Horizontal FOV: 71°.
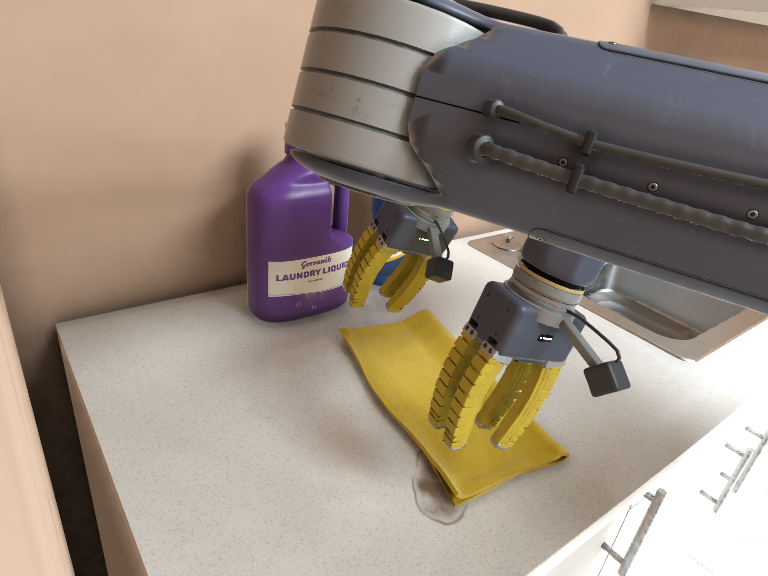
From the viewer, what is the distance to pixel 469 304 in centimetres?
93.1

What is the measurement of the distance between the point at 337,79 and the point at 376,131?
0.101 feet

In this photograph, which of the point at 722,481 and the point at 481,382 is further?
the point at 722,481

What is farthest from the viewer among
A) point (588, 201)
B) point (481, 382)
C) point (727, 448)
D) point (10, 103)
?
point (727, 448)

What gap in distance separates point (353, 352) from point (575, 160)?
1.823 ft

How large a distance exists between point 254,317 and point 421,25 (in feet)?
2.096

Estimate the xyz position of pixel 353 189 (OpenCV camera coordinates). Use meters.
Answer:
(-0.016, -0.052, 0.280)

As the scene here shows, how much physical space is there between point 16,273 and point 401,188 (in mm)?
649

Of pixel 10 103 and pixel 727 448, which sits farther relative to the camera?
pixel 727 448

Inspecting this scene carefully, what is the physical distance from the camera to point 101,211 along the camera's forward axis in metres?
0.724

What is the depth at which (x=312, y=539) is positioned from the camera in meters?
0.496

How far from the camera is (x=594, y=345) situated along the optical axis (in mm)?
855

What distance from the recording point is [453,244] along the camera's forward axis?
1.164m

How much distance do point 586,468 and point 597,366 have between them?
0.248 meters

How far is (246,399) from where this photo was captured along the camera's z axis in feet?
2.148

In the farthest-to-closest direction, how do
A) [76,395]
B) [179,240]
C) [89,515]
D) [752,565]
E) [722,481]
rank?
[752,565], [722,481], [89,515], [179,240], [76,395]

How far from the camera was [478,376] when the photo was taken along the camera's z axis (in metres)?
0.468

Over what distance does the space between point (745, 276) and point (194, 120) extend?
70.5cm

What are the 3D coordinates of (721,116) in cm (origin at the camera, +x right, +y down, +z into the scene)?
(13.0, -6.6, 20.6)

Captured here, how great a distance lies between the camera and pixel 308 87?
0.265m

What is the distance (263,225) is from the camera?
0.734 m

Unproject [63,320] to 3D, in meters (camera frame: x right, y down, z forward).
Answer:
(-0.453, 0.046, 0.757)

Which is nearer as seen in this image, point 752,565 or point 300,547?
point 300,547
